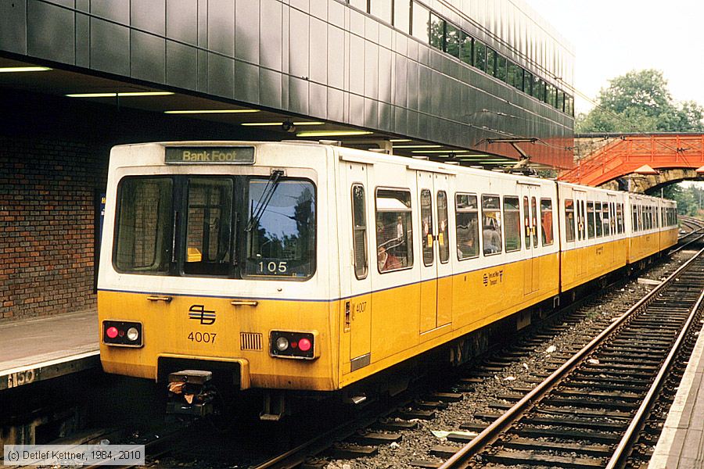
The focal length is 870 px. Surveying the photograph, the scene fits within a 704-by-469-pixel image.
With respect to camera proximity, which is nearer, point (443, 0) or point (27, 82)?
point (27, 82)

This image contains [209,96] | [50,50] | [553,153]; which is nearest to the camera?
[50,50]

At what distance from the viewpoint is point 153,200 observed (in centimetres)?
793

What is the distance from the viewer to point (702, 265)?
35.1 meters

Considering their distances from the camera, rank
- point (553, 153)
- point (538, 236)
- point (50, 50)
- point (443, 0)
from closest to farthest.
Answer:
1. point (50, 50)
2. point (538, 236)
3. point (443, 0)
4. point (553, 153)

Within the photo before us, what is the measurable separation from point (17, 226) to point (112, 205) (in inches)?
163

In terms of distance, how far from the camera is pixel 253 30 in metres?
13.5

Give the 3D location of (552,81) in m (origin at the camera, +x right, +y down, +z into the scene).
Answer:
(8.42, -6.42, 36.69)

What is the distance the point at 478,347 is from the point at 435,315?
9.46 feet

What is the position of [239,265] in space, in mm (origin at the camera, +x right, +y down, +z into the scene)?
(-958, 264, 7461)

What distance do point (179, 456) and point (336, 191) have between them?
112 inches

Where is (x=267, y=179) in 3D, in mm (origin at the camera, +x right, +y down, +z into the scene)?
(-719, -472, 7480)

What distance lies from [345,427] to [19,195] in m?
5.82

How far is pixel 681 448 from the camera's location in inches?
272

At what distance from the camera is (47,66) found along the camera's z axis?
9641 millimetres

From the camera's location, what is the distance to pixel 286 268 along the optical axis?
7.37 m

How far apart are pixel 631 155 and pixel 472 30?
18022mm

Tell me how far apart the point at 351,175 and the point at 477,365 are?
5629 mm

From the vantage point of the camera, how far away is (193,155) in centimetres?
768

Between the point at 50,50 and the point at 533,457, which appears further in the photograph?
the point at 50,50

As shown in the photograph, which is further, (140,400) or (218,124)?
(218,124)

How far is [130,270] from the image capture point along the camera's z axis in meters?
7.93

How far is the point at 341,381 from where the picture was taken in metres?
7.34
